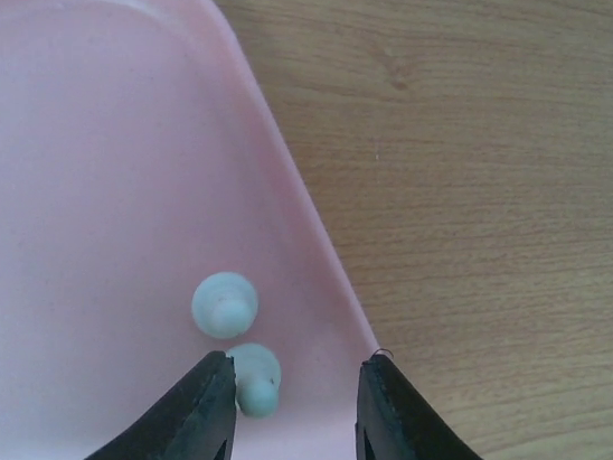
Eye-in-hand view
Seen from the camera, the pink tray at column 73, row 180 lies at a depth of 10.2 cm.
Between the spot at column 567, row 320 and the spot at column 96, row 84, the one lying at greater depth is the spot at column 567, row 320.
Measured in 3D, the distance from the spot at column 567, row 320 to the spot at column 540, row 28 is 9.4 cm.
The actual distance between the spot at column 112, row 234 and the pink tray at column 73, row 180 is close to 1.6 cm.
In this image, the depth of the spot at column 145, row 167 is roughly 10.6 cm.
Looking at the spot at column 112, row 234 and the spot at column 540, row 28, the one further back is the spot at column 540, row 28.
